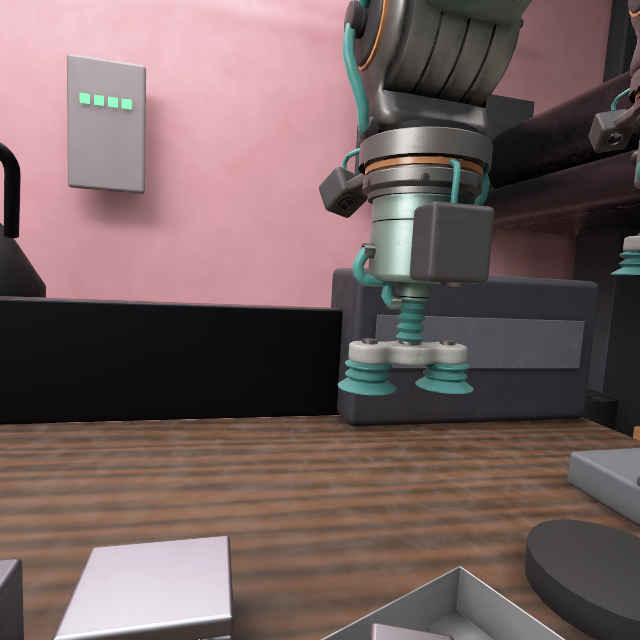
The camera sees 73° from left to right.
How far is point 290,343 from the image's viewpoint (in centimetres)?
100.8

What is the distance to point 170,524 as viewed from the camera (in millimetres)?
578

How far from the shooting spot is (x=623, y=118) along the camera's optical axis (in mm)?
337

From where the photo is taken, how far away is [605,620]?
0.421 m

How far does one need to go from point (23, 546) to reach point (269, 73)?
2.836 metres

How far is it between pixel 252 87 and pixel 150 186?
88.0cm

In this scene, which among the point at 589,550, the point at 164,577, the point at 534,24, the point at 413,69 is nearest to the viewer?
the point at 413,69

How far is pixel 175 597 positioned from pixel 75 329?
69.7 centimetres

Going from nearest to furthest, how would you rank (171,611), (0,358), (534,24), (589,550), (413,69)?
1. (413,69)
2. (171,611)
3. (589,550)
4. (0,358)
5. (534,24)

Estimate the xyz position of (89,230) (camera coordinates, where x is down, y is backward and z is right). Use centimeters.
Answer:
(-53.0, -257.0, -136.6)

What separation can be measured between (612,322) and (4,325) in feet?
10.900

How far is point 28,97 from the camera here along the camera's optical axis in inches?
95.31

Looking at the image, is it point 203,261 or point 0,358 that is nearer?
point 0,358

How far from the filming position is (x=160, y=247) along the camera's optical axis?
267.3cm

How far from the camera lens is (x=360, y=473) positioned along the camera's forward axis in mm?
757

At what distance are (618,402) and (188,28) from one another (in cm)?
369.7

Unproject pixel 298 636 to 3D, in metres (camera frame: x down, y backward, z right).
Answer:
(0.300, -0.411, -0.020)

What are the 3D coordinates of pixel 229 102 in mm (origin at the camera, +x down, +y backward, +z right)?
(-1338, -2669, -557)

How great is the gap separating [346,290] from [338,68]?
2.374 m

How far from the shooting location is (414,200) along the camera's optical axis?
0.215 m

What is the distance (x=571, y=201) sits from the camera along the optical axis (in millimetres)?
2129

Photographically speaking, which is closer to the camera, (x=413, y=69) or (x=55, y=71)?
(x=413, y=69)

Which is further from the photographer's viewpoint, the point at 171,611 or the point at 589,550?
the point at 589,550
